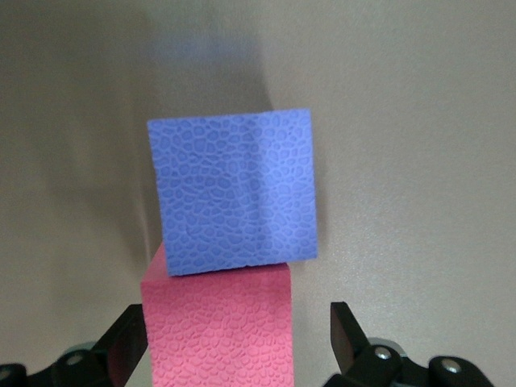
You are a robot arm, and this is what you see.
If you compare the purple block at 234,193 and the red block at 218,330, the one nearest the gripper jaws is the red block.
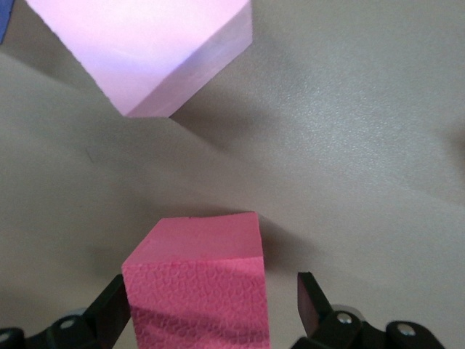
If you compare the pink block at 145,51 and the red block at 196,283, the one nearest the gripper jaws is the red block.
